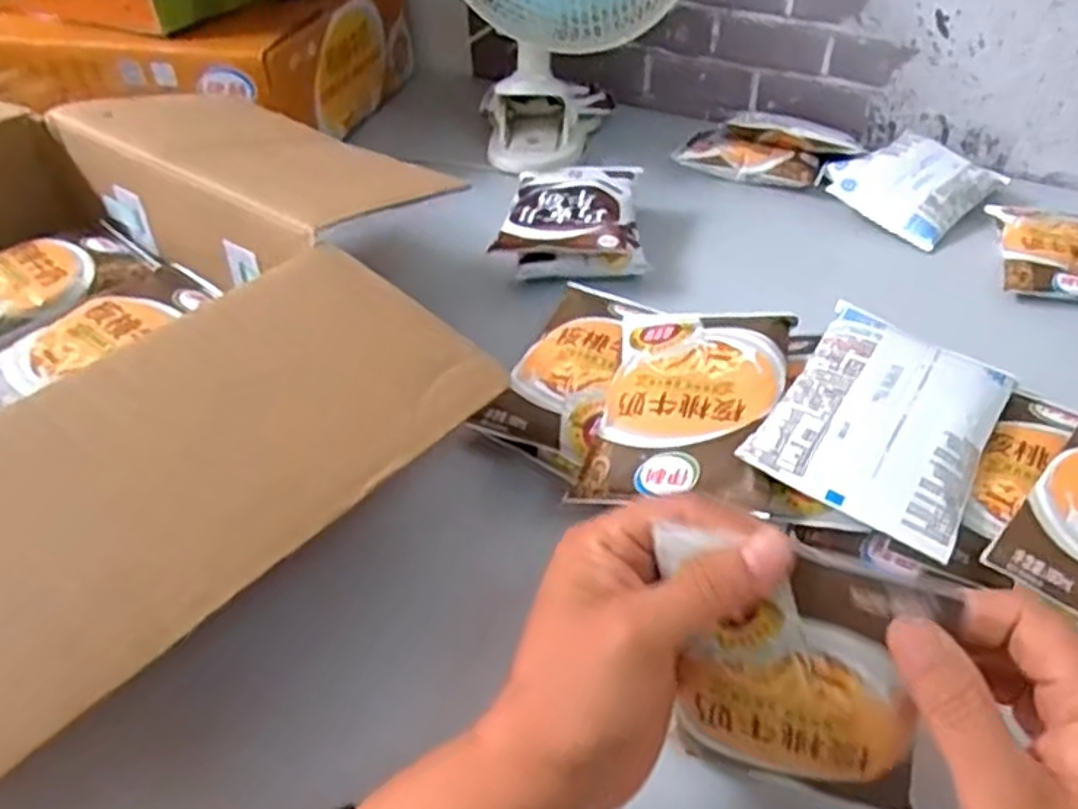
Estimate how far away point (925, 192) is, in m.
0.732
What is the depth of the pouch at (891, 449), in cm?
42.4
